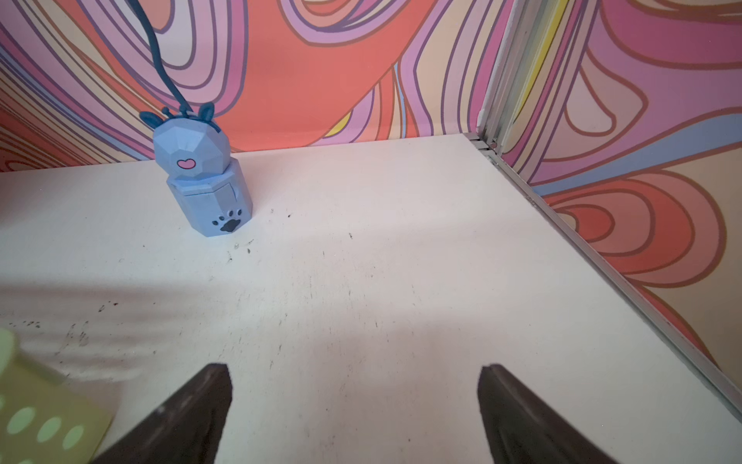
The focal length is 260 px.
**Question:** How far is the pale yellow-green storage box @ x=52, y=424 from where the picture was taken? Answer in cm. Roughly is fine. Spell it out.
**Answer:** Twelve centimetres.

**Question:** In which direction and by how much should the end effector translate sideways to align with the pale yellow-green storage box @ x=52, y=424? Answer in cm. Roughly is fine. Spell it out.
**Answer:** Left fifteen centimetres.

